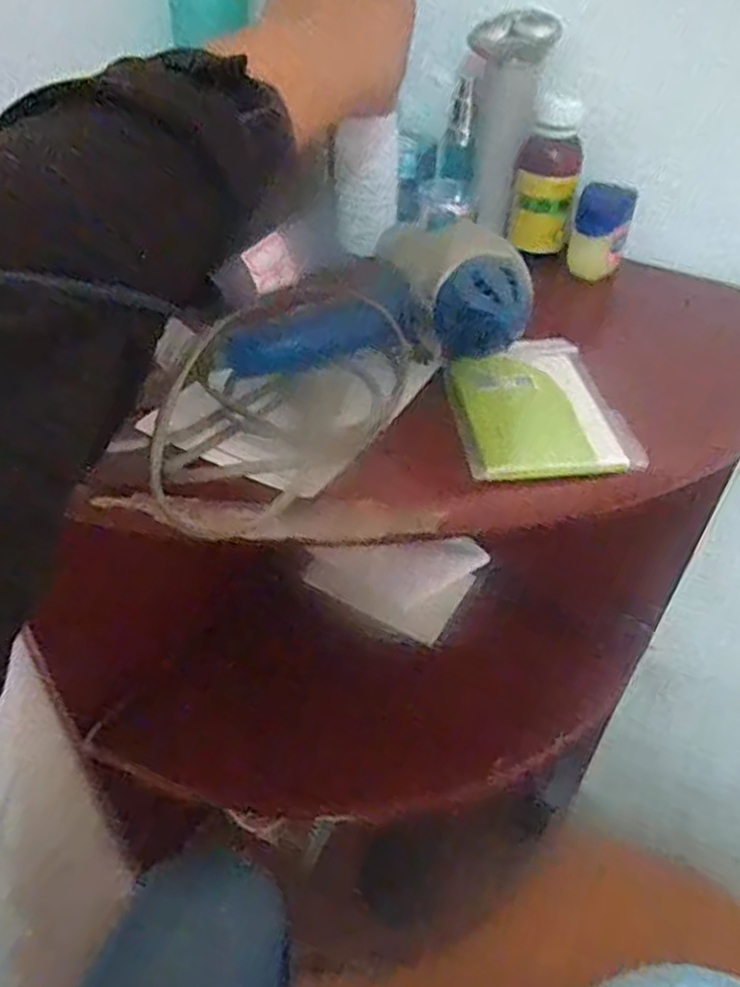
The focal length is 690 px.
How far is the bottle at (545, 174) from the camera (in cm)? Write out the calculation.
Endpoints: (563, 96), (531, 256)
True size ≈ 11.1 cm
Size in pixels = √((563 − 531)² + (256 − 96)²) = 163 px
Depth = focal length × true size / size in pixels = 690 × 11.1 / 163 = 47.0 cm
